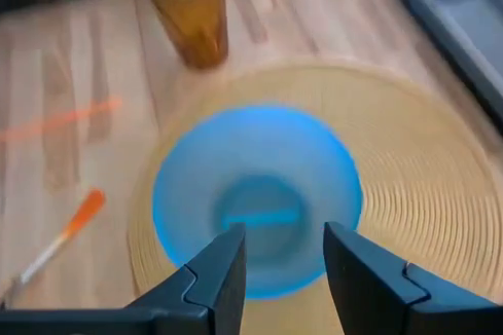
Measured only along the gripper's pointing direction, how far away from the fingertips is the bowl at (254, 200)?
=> Approx. 22 centimeters.
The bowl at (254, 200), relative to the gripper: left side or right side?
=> Left.
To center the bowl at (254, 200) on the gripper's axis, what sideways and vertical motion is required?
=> Left 2 centimeters and down 8 centimeters.
